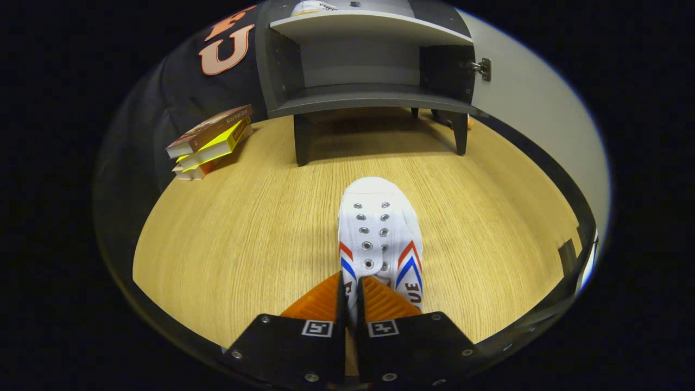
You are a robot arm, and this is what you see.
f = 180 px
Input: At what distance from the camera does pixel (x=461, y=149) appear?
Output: 0.308m
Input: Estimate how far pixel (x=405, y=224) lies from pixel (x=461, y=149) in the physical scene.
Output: 0.283m
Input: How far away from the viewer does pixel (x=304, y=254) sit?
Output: 0.188m
